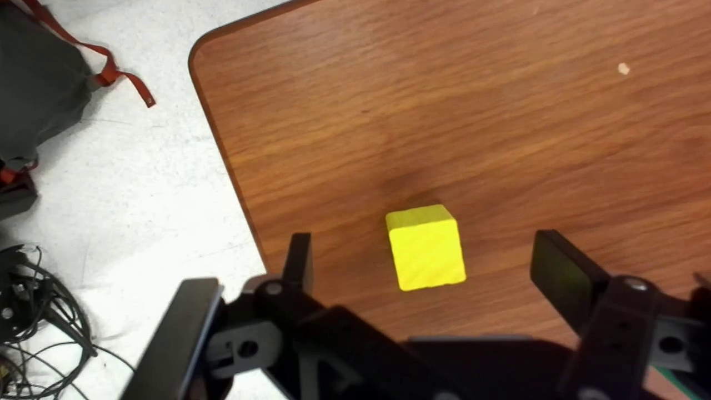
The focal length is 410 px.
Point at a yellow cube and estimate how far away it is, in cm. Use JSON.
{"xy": [423, 231], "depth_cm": 16.4}
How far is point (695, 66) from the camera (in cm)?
18.7
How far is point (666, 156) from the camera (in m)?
0.199
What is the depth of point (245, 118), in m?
0.191
